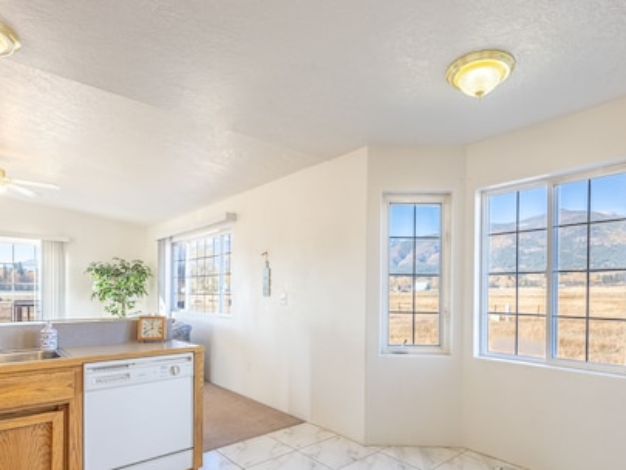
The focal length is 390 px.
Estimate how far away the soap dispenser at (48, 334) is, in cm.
238.9
